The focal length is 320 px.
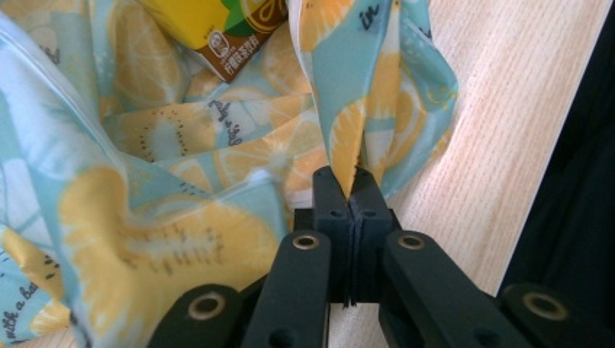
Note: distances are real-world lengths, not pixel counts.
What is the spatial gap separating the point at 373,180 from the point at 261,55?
106mm

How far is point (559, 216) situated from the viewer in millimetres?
163

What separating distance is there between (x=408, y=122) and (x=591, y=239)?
11.4 cm

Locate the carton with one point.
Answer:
(219, 29)

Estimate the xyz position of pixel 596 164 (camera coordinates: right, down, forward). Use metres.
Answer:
(0.150, -0.005, 0.162)

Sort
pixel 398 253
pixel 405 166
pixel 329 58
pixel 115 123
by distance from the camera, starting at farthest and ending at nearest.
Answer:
1. pixel 115 123
2. pixel 405 166
3. pixel 329 58
4. pixel 398 253

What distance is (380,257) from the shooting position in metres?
0.079

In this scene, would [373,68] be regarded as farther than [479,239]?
No

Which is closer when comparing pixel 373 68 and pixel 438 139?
pixel 373 68

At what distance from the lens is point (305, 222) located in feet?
0.294

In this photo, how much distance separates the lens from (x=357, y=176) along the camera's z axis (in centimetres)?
10.0

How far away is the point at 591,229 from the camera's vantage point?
155 mm

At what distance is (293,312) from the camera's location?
5.3 centimetres

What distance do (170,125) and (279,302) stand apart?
0.132 m

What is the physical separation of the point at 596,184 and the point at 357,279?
0.510 ft

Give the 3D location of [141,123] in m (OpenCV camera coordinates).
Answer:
(-0.085, -0.026, 0.160)

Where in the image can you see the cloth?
(219, 145)

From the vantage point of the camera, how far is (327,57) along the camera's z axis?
0.091 m

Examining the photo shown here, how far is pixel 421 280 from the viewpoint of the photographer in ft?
0.196
